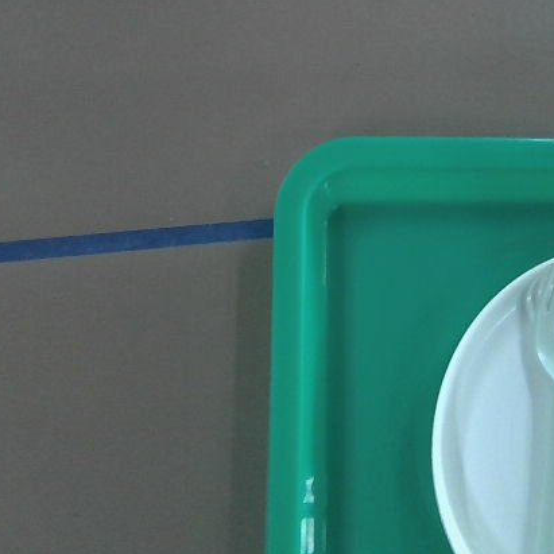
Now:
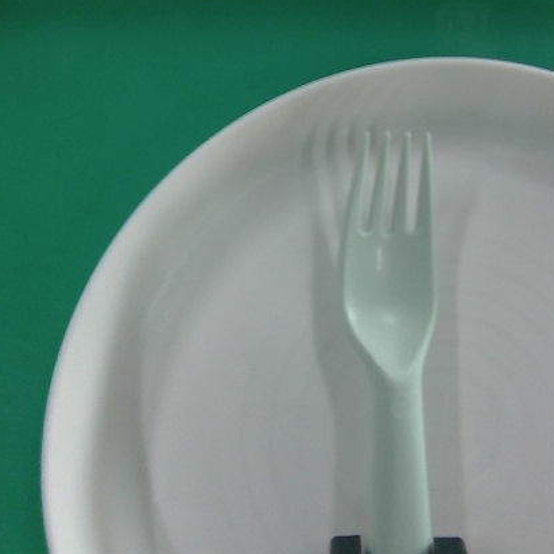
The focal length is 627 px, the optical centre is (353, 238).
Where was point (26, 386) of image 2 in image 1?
[388, 414]
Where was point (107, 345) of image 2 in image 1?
[446, 391]
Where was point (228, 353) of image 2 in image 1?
[496, 396]
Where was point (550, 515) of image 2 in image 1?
out of view
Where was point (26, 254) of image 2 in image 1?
[386, 343]
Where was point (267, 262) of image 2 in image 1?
[514, 347]
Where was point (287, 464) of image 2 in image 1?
[529, 455]
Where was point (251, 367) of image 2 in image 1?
[508, 403]
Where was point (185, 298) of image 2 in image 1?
[475, 366]
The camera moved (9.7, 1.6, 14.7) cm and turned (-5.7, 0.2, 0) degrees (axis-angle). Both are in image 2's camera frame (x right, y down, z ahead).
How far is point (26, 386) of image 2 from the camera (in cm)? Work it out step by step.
In image 1: (388, 414)
Lens distortion: small
Without the rotation = (388, 414) rotated by (5.7, -0.2, 0) degrees = (385, 348)
Shift in x = 385 - 26 = 359 px
Pixels from centre = 385 - 353 = 32 px
Depth = (focal length * move right - pixels from centre * move ahead) / shift = (627 * 9.7 - 32 * 14.7) / 359 = (6081.9 - 470.4) / 359 = 5611.5 / 359 = 15.6 cm
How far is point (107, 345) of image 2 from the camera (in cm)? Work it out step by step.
In image 1: (446, 391)
Lens distortion: small
Without the rotation = (446, 391) rotated by (5.7, -0.2, 0) degrees = (442, 326)
Shift in x = 442 - 107 = 335 px
Pixels from centre = 442 - 353 = 89 px
Depth = (focal length * move right - pixels from centre * move ahead) / shift = (627 * 9.7 - 89 * 14.7) / 335 = (6081.9 - 1308.3) / 335 = 4773.6 / 335 = 14.2 cm
